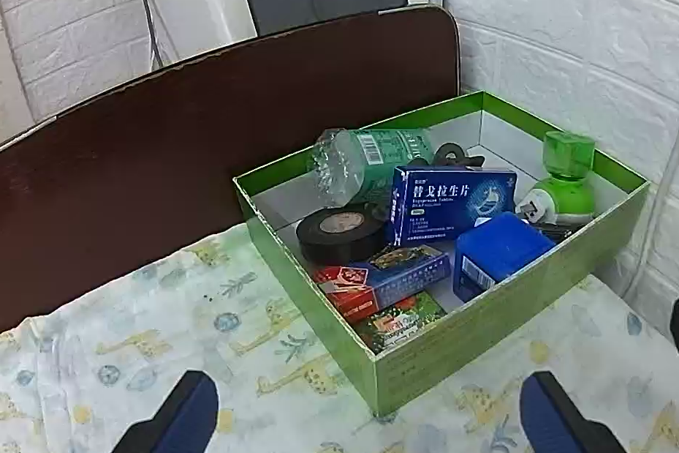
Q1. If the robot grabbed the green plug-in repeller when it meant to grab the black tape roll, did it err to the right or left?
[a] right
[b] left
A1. a

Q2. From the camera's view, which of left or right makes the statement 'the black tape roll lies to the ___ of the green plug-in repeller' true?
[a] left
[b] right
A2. a

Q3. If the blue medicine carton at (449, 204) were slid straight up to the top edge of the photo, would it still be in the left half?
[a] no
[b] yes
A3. a

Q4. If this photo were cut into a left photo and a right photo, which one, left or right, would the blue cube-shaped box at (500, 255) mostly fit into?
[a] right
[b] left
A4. a

